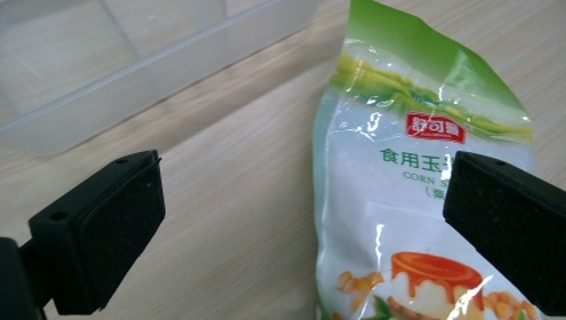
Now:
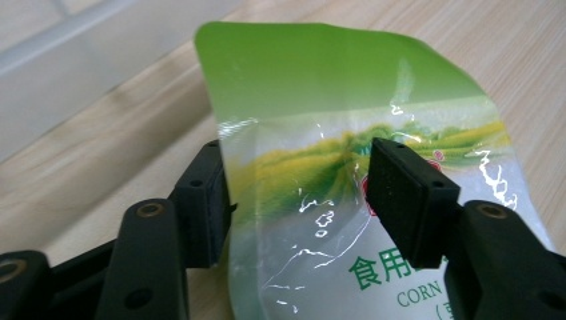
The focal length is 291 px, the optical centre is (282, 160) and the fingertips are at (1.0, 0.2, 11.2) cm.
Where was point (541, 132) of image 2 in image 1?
[544, 128]
